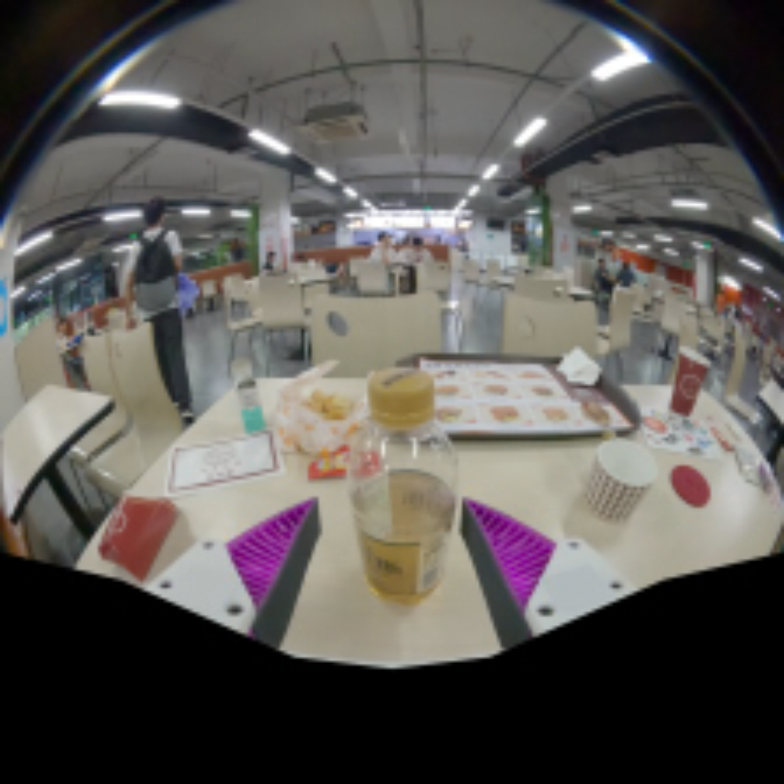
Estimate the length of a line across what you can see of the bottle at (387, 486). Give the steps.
Physical size ≈ 5.4 cm
Endpoints: (348, 486), (456, 486)
Size in pixels = 456 - 348 = 108 px
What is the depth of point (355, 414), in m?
0.391
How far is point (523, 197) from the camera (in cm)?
577.8
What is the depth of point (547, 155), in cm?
351.1
